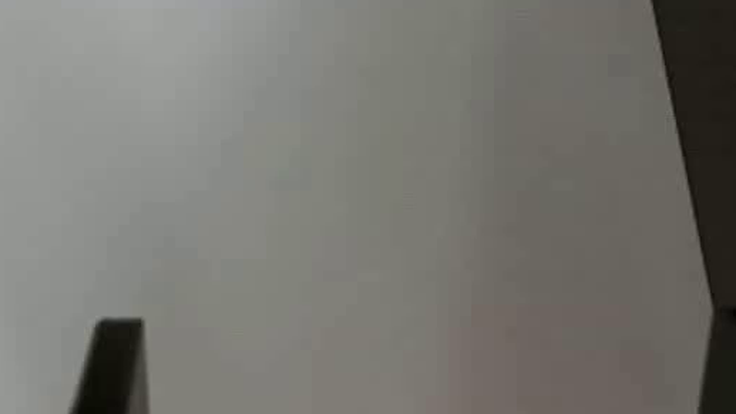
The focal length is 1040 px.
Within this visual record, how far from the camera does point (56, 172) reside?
51.1cm

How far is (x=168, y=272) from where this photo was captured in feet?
1.782

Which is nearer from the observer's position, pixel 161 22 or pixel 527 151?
pixel 161 22

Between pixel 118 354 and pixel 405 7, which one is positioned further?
pixel 405 7

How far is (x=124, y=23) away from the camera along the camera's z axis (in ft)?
1.659

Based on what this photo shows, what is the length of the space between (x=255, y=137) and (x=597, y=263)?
217 mm

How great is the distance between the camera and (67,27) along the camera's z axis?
0.498 meters

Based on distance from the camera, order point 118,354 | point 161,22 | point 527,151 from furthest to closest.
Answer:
point 527,151 > point 161,22 > point 118,354

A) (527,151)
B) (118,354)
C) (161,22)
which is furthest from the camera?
(527,151)

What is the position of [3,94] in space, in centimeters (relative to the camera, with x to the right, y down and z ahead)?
(-17.8, -5.5, 49.4)

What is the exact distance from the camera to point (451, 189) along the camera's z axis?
1.913 ft

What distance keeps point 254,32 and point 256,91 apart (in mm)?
30

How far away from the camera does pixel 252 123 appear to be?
0.539m

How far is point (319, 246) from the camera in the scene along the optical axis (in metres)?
0.567

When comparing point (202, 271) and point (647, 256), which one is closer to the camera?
point (202, 271)

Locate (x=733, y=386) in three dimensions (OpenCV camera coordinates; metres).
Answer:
(0.053, 0.026, 0.160)

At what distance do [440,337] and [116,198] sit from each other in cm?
20.3

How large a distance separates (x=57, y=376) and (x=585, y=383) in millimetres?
311

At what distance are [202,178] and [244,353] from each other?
102 millimetres

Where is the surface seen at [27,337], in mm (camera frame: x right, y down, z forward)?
(-178, 68, 526)

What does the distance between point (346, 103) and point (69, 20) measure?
149mm

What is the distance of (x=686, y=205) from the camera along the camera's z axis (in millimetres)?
632

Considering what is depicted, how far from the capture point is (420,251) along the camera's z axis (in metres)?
0.586
